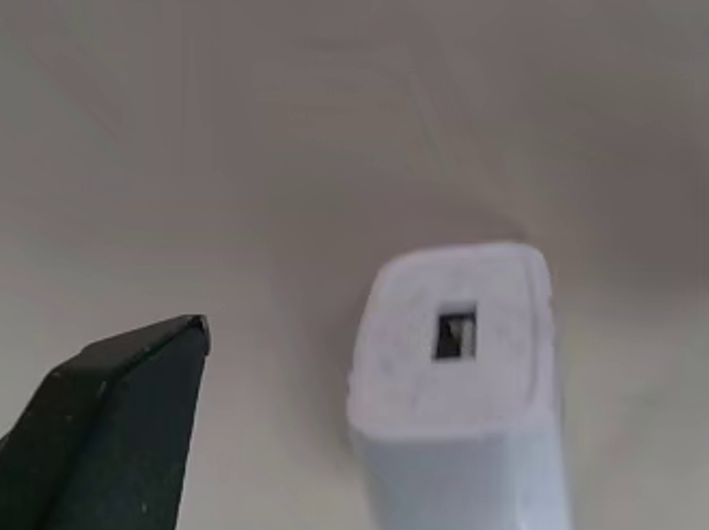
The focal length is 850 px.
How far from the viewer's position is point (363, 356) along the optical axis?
103mm

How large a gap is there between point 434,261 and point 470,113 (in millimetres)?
20

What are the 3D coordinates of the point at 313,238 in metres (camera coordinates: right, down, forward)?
(-0.006, -0.004, 0.121)

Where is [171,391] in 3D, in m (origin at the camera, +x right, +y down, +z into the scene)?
(-0.019, 0.013, 0.091)

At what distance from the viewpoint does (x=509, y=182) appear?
114 mm

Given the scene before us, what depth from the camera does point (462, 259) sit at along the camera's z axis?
0.108m

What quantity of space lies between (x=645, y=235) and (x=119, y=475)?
0.075m

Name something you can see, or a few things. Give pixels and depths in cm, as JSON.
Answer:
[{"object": "charger", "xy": [468, 459], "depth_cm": 9.4}]

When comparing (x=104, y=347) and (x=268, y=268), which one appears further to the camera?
(x=268, y=268)

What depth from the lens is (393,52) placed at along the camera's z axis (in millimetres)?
107

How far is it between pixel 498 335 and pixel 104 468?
47mm

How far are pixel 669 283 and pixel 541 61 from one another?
37mm

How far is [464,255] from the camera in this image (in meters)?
0.108

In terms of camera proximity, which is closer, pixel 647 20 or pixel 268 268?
pixel 647 20

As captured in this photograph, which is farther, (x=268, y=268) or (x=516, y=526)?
(x=268, y=268)

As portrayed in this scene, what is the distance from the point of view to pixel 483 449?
3.65 inches

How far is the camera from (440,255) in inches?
4.31

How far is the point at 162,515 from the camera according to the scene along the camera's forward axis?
8.7cm
